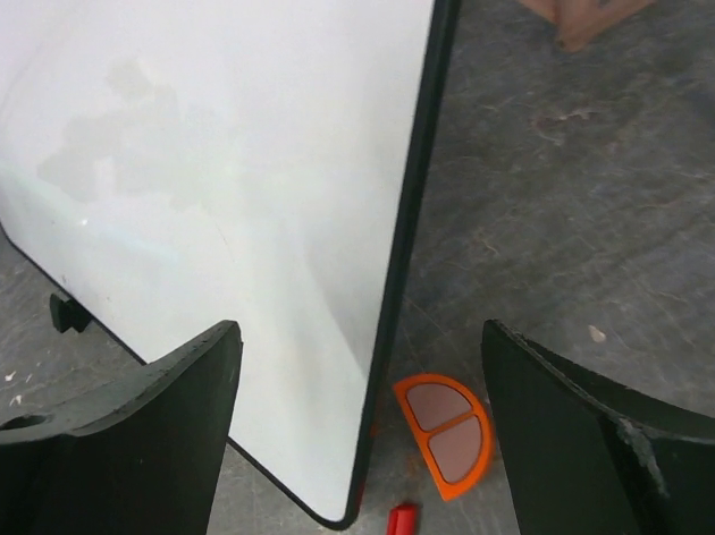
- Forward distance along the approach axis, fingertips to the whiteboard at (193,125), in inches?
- about 3.6 in
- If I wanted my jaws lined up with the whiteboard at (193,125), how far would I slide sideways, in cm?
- left by 6.9 cm
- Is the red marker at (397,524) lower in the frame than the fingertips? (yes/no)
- yes
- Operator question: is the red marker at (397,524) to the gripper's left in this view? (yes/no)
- no
